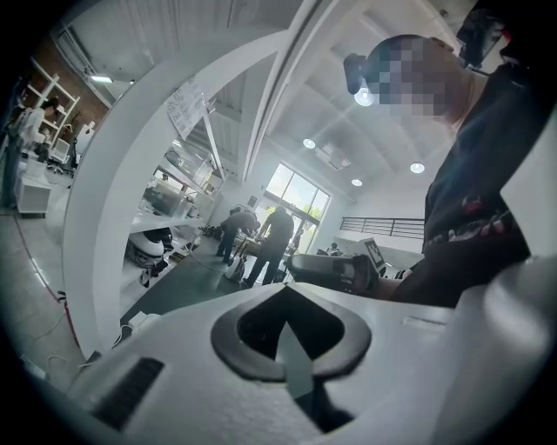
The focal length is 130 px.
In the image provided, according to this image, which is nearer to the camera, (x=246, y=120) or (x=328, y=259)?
(x=328, y=259)

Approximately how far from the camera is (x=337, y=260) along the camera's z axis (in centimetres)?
19.8

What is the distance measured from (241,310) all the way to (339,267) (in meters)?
0.176

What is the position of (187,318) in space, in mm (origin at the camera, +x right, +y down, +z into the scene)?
(-50, 52, 51)

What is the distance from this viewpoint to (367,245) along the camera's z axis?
0.214 metres

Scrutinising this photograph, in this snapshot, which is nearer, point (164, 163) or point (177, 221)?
point (164, 163)

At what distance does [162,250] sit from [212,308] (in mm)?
1370

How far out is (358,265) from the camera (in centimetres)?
19.7

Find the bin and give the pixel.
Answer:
[139,320]

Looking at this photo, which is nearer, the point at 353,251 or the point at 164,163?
the point at 353,251

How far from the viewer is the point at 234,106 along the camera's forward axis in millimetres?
1837

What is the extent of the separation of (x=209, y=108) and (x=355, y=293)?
1356 mm

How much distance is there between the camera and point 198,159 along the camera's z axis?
3.528ft

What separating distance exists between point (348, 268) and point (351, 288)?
0.037 metres

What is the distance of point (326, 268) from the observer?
7.48 inches

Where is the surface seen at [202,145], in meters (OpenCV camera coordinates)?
(-0.771, -0.732, 1.071)

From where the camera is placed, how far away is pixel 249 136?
225.9 cm

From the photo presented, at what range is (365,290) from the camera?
0.194m
